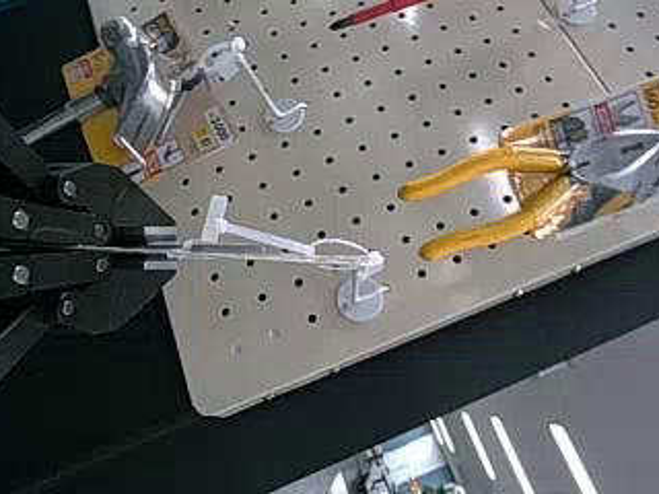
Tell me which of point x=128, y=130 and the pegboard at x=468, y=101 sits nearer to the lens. point x=128, y=130
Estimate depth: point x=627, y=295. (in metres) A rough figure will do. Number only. 0.34
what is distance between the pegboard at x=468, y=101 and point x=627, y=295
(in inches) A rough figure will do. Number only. 8
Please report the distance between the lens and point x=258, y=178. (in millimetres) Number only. 368
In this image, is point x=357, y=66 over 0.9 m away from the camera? No.
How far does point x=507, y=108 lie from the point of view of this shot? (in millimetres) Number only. 367
